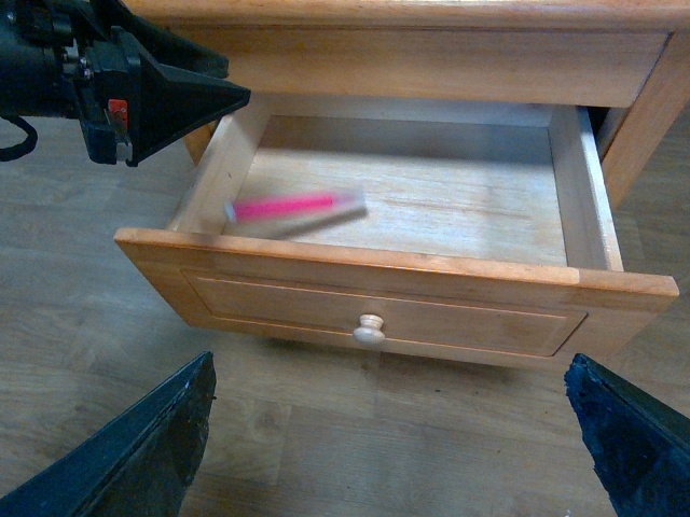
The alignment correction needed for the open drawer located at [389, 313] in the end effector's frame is 2.4 centimetres to the right and 12.2 centimetres down.
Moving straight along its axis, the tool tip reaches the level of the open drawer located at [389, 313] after 18.2 centimetres.
